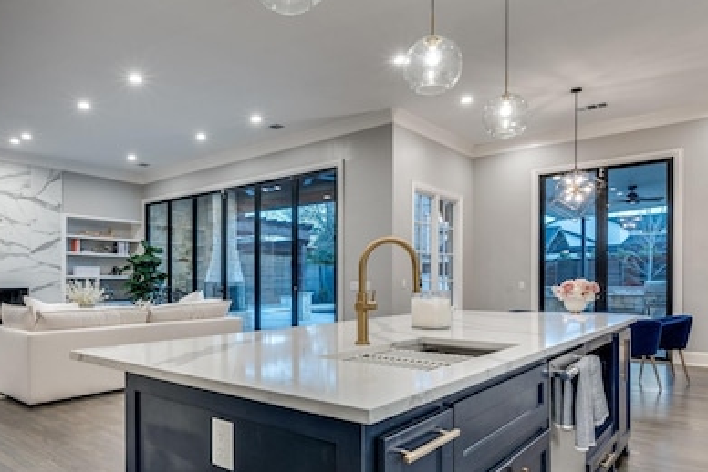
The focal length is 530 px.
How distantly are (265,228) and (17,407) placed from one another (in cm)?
441

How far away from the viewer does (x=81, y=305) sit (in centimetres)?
518

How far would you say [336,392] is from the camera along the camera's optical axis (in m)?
1.09

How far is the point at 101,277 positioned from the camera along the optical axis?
8.91 m

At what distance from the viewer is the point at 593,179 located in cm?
700

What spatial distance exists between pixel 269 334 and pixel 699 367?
21.0 ft

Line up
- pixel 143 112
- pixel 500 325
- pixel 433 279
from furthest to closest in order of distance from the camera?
pixel 433 279
pixel 143 112
pixel 500 325

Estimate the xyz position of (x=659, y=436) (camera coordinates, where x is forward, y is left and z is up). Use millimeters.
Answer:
(3962, -2115, -1435)

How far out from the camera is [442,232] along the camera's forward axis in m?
7.87

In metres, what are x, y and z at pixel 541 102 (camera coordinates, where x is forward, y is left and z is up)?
(6.51, -2.04, 1.46)

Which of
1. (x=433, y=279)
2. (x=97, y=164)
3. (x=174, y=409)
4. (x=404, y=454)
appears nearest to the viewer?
(x=404, y=454)

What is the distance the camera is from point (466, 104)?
6494mm

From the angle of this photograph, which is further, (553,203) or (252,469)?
(553,203)

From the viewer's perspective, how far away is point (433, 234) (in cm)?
740

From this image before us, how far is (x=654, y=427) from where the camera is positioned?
13.7 feet

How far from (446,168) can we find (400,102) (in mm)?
1675

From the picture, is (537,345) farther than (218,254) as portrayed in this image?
No

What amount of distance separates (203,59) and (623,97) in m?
4.62

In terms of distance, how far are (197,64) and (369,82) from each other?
1.75m

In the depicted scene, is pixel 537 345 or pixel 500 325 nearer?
pixel 537 345

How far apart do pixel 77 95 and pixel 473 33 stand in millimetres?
4103

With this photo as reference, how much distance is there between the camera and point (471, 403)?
1.43m

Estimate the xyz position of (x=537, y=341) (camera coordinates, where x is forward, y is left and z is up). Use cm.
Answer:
(210, -68, -41)
